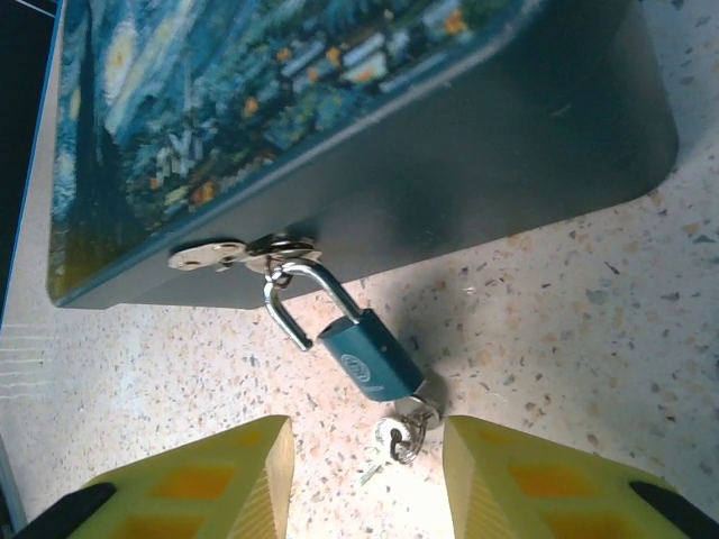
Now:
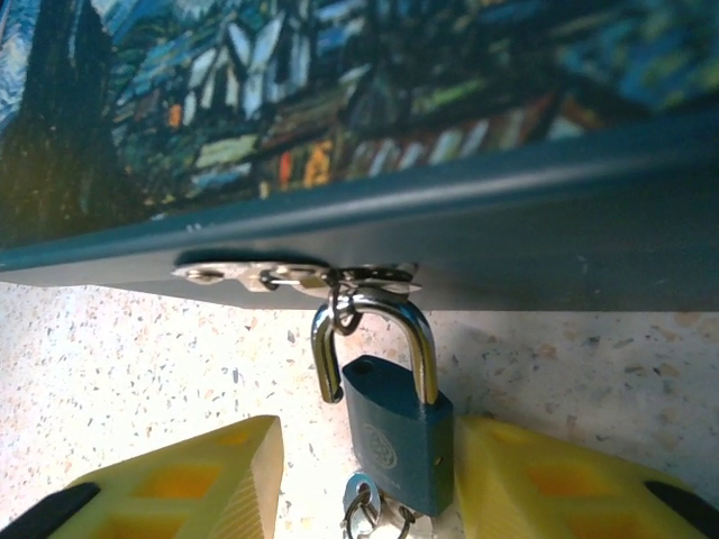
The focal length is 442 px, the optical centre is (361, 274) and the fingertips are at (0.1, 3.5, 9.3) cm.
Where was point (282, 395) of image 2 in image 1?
[285, 365]
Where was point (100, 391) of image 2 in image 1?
[161, 402]
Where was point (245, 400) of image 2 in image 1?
[262, 376]
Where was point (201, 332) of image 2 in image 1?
[224, 336]
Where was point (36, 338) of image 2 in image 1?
[107, 377]
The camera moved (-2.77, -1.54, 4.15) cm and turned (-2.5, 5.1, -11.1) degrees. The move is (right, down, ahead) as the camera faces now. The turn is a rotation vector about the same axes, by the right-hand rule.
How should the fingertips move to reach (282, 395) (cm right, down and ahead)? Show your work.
Same point in image 1: (285, 365)
Lens distortion: small
Corrected for the turn = (285, 365) rotated by (2.5, -5.1, 11.1) degrees = (230, 327)
Disparity in y = 327 − 395 = -68 px
Pixels from centre = 327 − 274 = 53 px
Depth = (focal length × move down − pixels from centre × move ahead) ÷ disparity = (442 × (-1.54) − 53 × 4.15) ÷ (-68) = (-680.68 − 219.95) ÷ (-68) = -900.63 ÷ (-68) = 13.2 cm
Right of the camera = (x − centre x) × depth ÷ focal length = (282 − 361) × 13.2 ÷ 442 = -2.4 cm
Down from the camera = (y − centre y) × depth ÷ focal length = (395 − 274) × 13.2 ÷ 442 = 3.6 cm
From the fingertips = (right, down, depth) − fingertips = (-2.4, 3.6, 13.2) − (0.1, 3.5, 9.3) = (-2.5, 0.1, 3.9) cm
Between the fingers? no
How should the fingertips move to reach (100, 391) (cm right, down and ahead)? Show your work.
Same point in image 1: (161, 402)
Lens distortion: small
Corrected for the turn = (161, 402) rotated by (2.5, -5.1, 11.1) degrees = (94, 341)
Disparity in y = 341 − 391 = -50 px
Pixels from centre = 341 − 274 = 67 px
Depth = (focal length × move down − pixels from centre × move ahead) ÷ disparity = (442 × (-1.54) − 67 × 4.15) ÷ (-50) = (-680.68 − 278.05) ÷ (-50) = -958.73 ÷ (-50) = 19.2 cm
Right of the camera ≈ -11.5 cm
Down from the camera ≈ 5.2 cm
From the fingertips = (right, down, depth) − fingertips = (-11.5, 5.2, 19.2) − (0.1, 3.5, 9.3) = (-11.6, 1.7, 9.9) cm
Between the fingers? no
